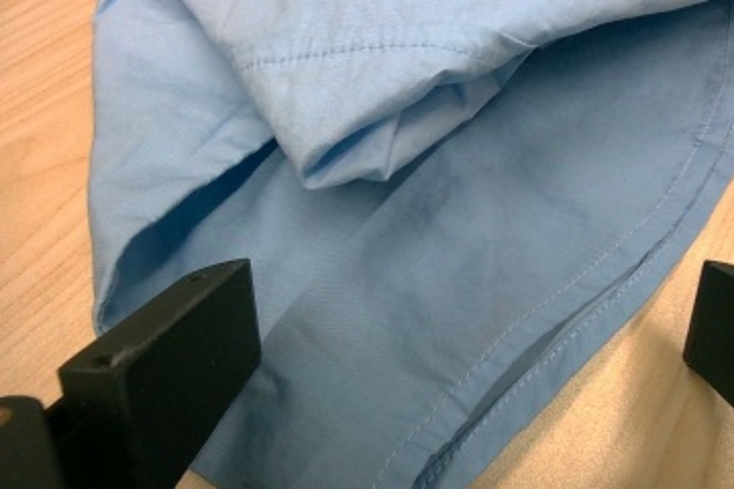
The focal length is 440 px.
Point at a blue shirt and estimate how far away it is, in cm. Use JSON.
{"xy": [439, 296], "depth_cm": 10.0}
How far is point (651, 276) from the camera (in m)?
0.103
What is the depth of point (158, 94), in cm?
12.0
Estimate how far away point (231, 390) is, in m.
0.070
